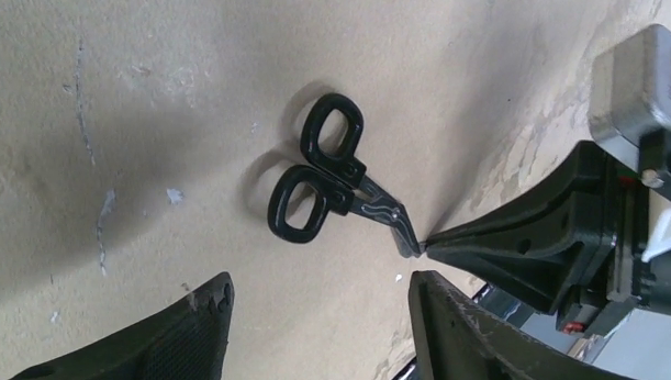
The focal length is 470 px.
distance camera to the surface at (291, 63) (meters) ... 0.177
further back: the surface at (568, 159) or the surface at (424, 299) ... surface at (568, 159)
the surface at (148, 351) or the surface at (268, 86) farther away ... surface at (268, 86)
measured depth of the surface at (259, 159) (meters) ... 0.185
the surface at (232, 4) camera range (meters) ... 0.154
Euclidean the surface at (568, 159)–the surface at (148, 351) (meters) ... 0.193
